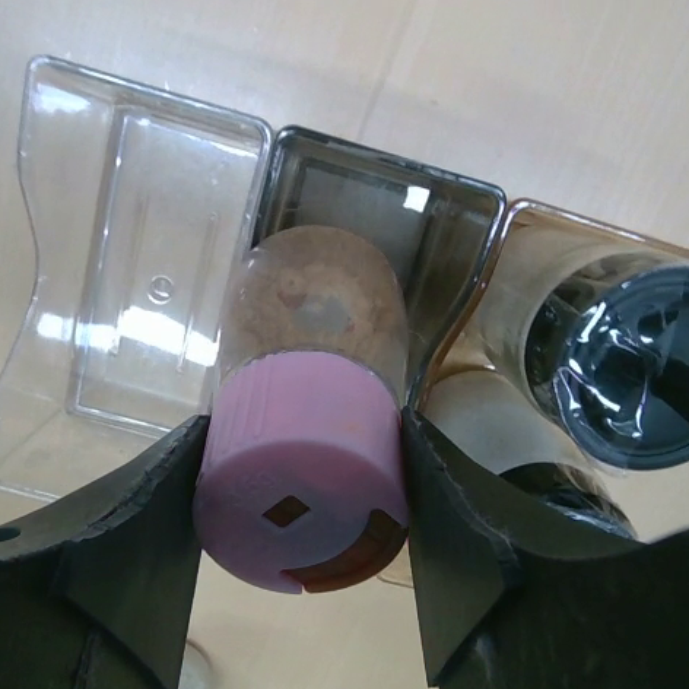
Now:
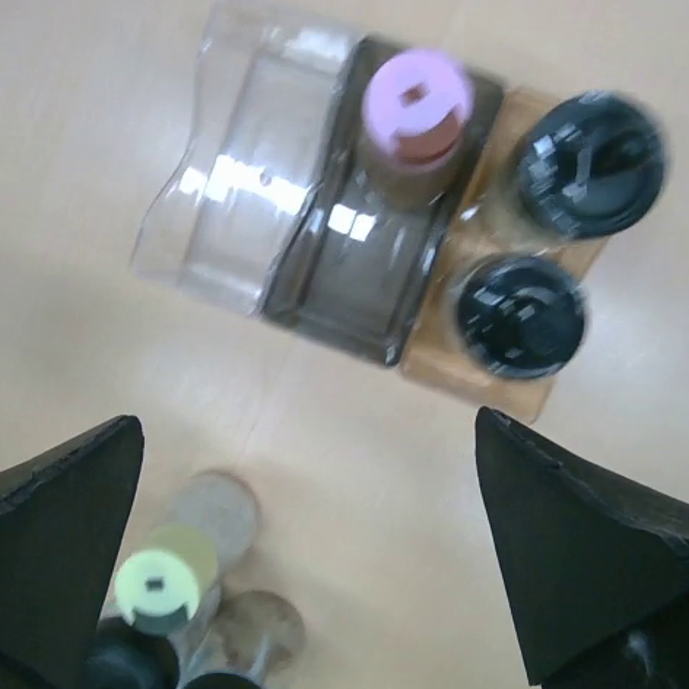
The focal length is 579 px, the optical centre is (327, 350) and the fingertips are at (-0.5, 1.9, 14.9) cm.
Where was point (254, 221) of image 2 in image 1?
[156, 347]
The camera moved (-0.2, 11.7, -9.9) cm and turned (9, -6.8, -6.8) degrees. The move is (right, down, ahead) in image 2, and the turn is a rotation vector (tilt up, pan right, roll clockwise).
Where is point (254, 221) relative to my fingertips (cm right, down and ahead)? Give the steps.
In image 1: (156, 347)
Lens distortion: small
Without the rotation = (156, 347) rotated by (-9, 6.8, 6.8) degrees = (223, 421)
Shift in y = 421 − 221 = 200 px
Pixels from centre = 421 − 350 = 71 px
Depth = (focal length × move down − pixels from centre × move ahead) / shift = (579 × 11.7 − 71 × (-9.9)) / 200 = (6774.3 − (-702.9)) / 200 = 7477.2 / 200 = 37.4 cm
Right of the camera = (x − centre x) × depth / focal length = (254 − 327) × 37.4 / 579 = -4.7 cm
Down from the camera = (y − centre y) × depth / focal length = (221 − 350) × 37.4 / 579 = -8.3 cm
Offset = (right, down, depth) − fingertips = (-4.7, -8.3, 37.4) − (-0.5, 1.9, 14.9) = (-4.2, -10.2, 22.5) cm
Is that point where the fingertips would close? no
